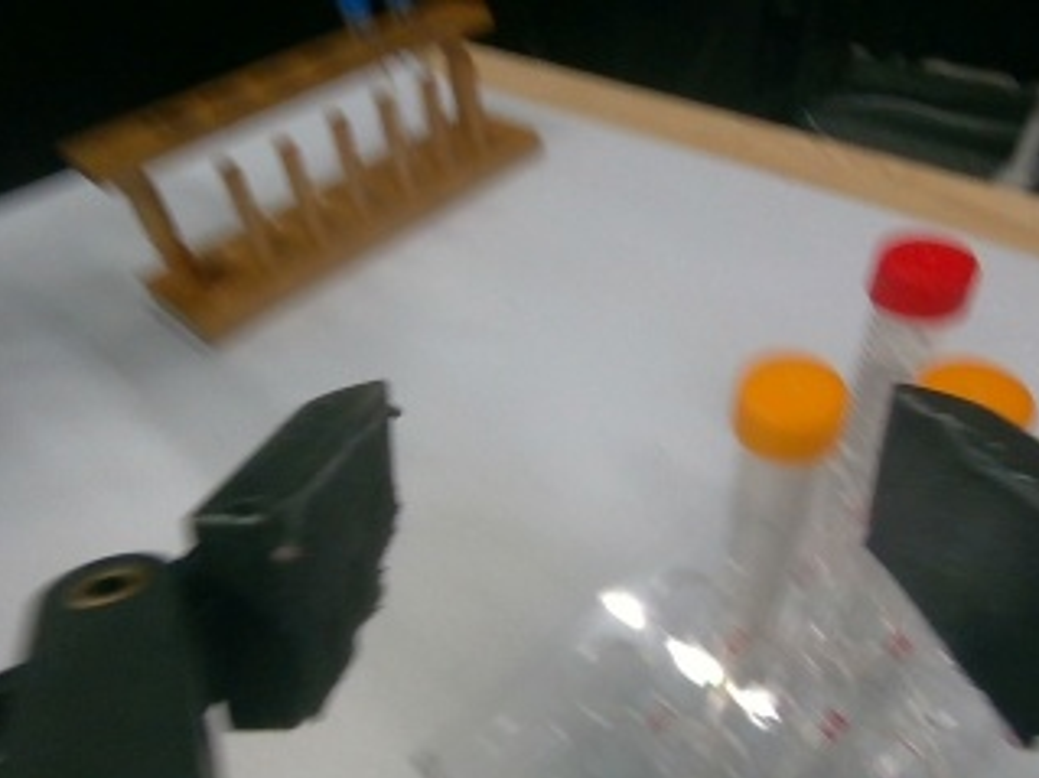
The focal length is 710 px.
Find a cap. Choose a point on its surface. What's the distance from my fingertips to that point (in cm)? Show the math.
Where the fingertips would meet: pixel (618, 431), depth ≈ 11.2 cm
Cap: pixel (789, 395), depth ≈ 13.2 cm
Forward = object depth - fingertip depth = 13.2 - 11.2 = 2.0 cm
Right of the fingertips ≈ 3.4 cm
Down from the fingertips ≈ -0.5 cm
Distance = √(forward² + right² + down²) = √(2.0² + 3.4² + (-0.5)²) = 4.0 cm
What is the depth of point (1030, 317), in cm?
32.2
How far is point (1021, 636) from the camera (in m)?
0.071
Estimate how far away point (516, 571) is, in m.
0.247
